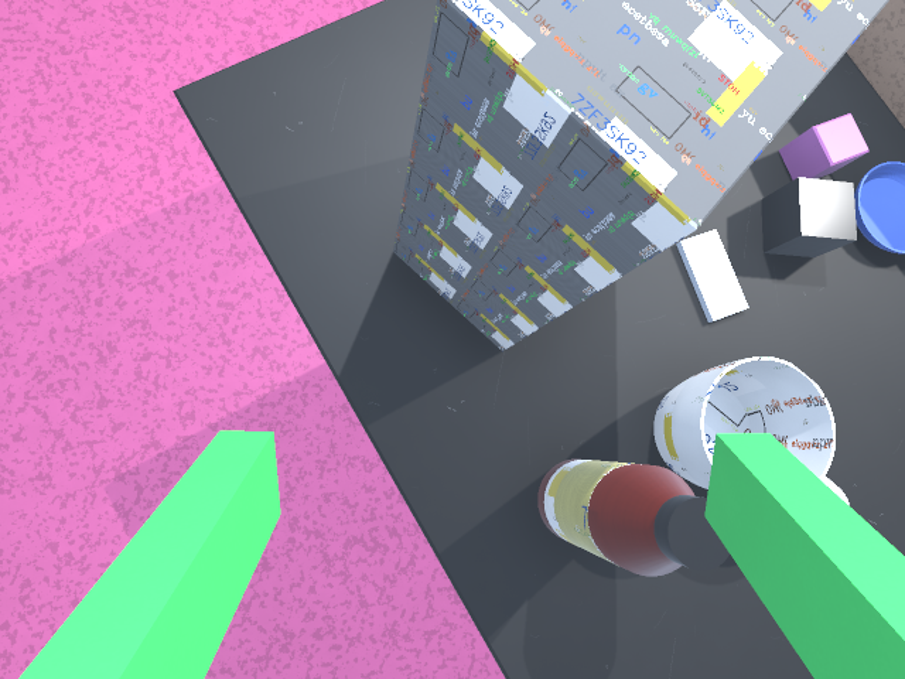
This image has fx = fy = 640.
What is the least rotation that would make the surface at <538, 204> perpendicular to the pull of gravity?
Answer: approximately 90°
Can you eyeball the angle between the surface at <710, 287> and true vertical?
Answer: approximately 90°
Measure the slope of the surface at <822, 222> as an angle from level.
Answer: approximately 0°
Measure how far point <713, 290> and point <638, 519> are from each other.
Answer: approximately 0.224 m
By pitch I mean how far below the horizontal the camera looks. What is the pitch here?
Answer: approximately 78°
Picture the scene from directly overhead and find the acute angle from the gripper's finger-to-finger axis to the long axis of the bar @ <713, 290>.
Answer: approximately 69°
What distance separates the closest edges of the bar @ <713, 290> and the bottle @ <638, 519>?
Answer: approximately 0.133 m
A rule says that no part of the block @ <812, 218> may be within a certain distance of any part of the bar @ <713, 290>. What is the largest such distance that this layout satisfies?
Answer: approximately 0.033 m
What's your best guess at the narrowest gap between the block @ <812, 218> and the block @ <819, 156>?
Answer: approximately 0.013 m
